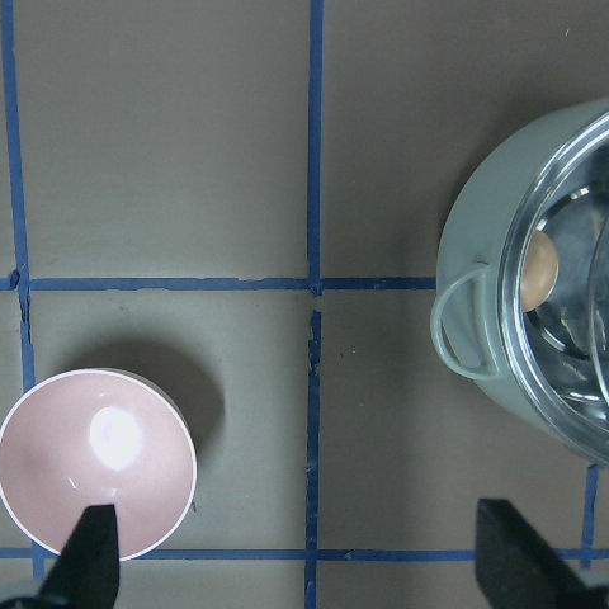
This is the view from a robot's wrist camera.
Input: The pot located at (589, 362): still ahead of the fingertips after they advance 60 cm in the direction they face? (yes/no)
Output: no
Input: In a straight line, how far is the egg from the fingertips? A rough figure will do.
Output: about 32 cm
Input: How far do the fingertips need to slide left or right to match up with the pot? A rough figure will do.
Output: right by 24 cm
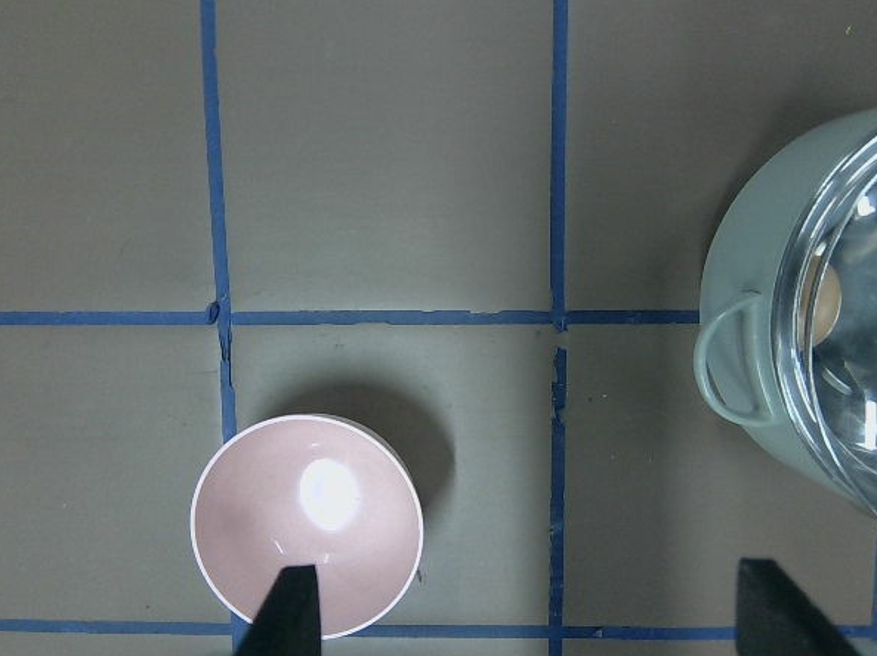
Input: The pot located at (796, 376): still ahead of the fingertips after they advance 33 cm in the direction they face? (yes/no)
Output: no
Input: In a straight line, how far is the pink bowl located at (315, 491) from the fingertips? A rough figure will do.
Output: about 36 cm
Input: How far do the fingertips need to slide left or right to match up with the pot? A rough figure will do.
Output: right by 15 cm
